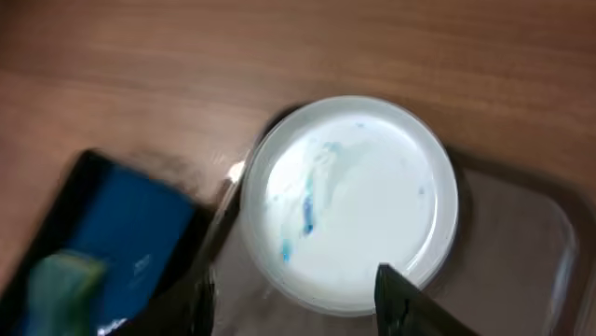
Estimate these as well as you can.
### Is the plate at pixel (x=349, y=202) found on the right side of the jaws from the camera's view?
yes

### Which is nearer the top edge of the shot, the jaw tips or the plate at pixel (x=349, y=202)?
the plate at pixel (x=349, y=202)

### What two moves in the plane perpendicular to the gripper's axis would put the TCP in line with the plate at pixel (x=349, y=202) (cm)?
right by 5.0, down by 7.8

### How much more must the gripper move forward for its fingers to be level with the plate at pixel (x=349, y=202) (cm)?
17.5

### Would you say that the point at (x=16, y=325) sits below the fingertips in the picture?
yes

